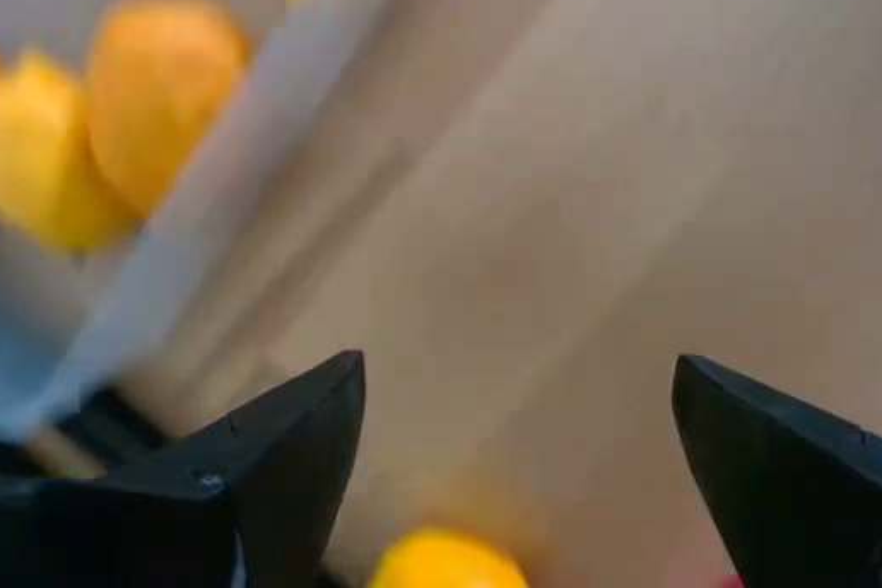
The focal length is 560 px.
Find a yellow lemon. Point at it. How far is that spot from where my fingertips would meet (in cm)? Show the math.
Where the fingertips would meet: pixel (506, 382), depth ≈ 11.0 cm
Yellow lemon: pixel (48, 195), depth ≈ 19.1 cm
Forward = object depth - fingertip depth = 19.1 - 11.0 = 8.1 cm
Right of the fingertips ≈ -15.1 cm
Down from the fingertips ≈ -5.0 cm
Distance = √(forward² + right² + down²) = √(8.1² + (-15.1)² + (-5.0)²) = 17.8 cm
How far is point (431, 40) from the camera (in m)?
0.215
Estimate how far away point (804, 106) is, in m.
0.209
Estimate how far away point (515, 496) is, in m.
0.237
